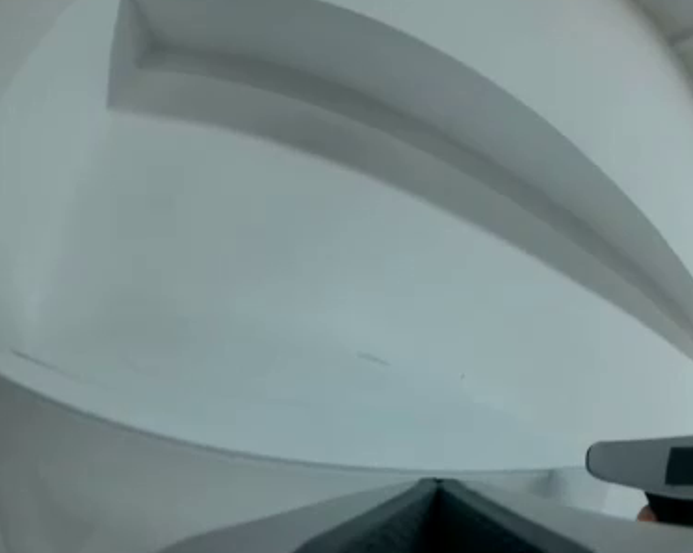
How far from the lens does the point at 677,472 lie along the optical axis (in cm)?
4.5

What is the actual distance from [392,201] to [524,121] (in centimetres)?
26.7

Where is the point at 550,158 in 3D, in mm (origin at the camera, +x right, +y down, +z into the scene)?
(365, -251, 440)

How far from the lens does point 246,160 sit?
0.47 metres

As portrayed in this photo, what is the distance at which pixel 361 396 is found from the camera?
43.0 centimetres

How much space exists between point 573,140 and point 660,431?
1.22 metres

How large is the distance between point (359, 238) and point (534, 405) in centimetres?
50.9

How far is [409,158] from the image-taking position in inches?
20.01

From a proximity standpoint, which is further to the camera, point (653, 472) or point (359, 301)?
point (359, 301)

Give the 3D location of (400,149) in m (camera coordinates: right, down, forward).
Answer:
(0.087, -0.235, 0.507)

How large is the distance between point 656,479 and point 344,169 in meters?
0.53

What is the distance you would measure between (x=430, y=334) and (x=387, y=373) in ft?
0.33

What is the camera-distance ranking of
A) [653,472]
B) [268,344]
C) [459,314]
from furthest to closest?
[459,314] > [268,344] > [653,472]

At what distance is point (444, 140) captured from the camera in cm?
52.5

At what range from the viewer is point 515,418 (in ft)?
1.50

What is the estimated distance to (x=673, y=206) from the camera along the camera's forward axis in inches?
16.47

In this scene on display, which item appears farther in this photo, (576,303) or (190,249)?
(576,303)

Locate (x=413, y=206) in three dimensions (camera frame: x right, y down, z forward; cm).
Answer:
(11.3, -12.6, 49.6)

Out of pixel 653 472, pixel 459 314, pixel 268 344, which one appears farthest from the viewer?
pixel 459 314

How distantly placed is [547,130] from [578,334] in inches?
18.97

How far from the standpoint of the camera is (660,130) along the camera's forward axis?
1.434 ft

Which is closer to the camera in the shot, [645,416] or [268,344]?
[268,344]

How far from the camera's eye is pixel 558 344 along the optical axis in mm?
502
